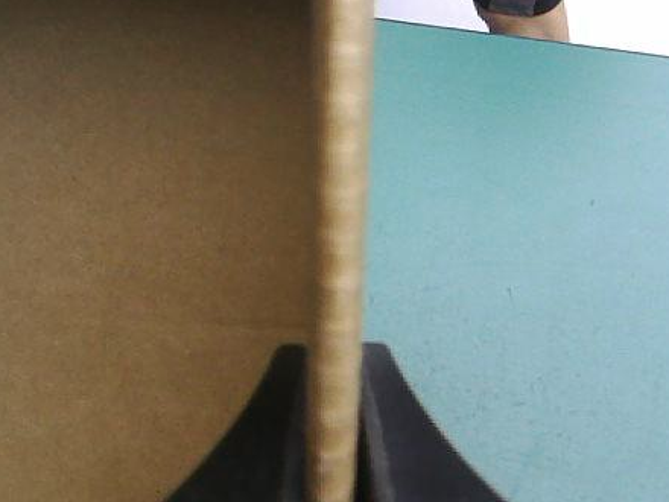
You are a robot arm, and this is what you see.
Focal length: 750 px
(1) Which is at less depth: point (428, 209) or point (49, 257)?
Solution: point (49, 257)
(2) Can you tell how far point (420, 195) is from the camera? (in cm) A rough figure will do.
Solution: 51
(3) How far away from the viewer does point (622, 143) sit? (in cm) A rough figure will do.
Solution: 52
